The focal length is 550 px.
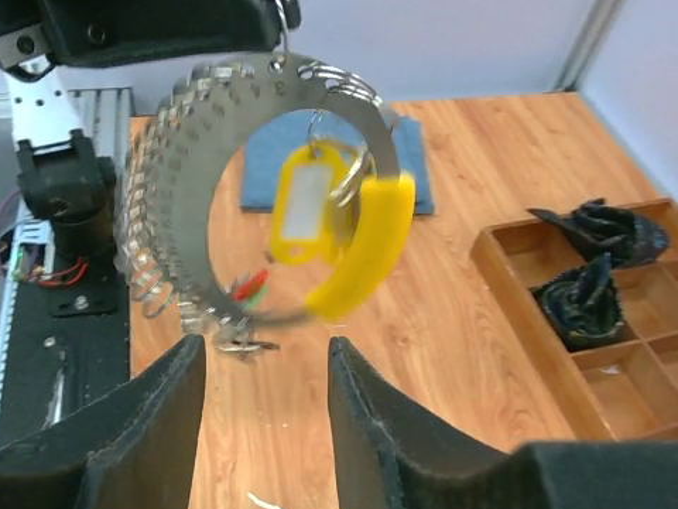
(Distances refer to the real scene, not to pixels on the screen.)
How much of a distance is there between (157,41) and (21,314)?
0.471 m

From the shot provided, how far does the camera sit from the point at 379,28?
32.83 inches

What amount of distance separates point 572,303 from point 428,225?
0.651 feet

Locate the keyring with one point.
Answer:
(369,239)

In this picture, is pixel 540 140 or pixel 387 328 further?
pixel 540 140

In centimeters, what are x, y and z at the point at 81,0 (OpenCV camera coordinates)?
(-8.1, -8.0, 16.9)

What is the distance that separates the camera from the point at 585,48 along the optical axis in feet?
3.061

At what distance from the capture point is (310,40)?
2.687 feet

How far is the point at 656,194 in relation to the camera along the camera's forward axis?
31.32 inches

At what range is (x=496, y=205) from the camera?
73.7 cm

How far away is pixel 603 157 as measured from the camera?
32.91 inches

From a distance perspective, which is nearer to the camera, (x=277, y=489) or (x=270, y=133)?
(x=277, y=489)

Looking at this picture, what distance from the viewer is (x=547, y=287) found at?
1.921 ft

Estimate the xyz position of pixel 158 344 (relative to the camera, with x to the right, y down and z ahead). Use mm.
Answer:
(-182, 90, 538)

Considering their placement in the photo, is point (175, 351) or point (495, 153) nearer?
point (175, 351)

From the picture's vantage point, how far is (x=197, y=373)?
129 millimetres

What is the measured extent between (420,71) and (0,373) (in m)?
0.735

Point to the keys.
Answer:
(158,212)

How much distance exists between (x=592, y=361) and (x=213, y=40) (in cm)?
52.4
